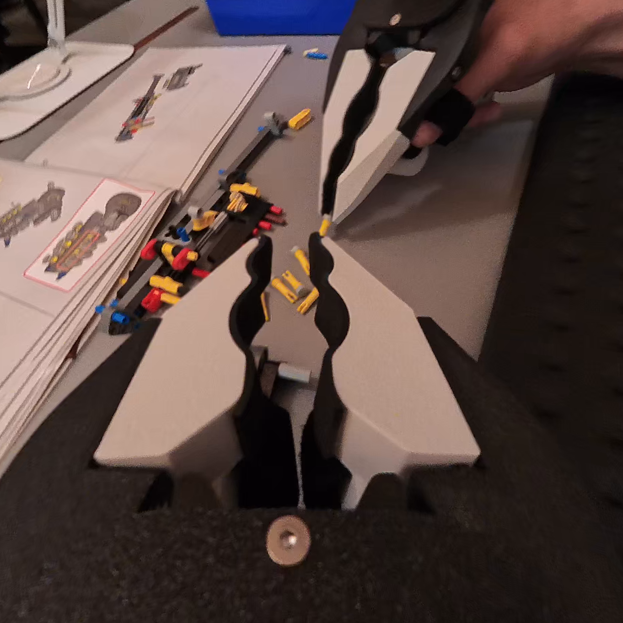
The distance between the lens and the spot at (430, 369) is 3.3 in.
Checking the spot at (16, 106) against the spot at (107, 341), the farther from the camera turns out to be the spot at (16, 106).
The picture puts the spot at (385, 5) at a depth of 7.8 in.
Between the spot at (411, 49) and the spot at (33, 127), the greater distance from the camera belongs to the spot at (33, 127).
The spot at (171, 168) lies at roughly 11.9 in from the camera.
